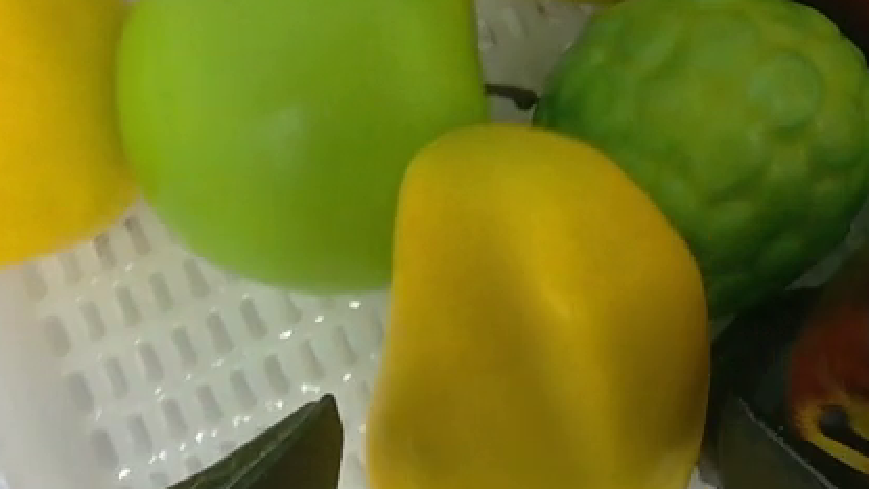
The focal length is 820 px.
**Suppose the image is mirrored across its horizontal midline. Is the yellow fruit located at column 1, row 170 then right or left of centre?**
Left.

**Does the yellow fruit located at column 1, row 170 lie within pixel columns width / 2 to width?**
No.

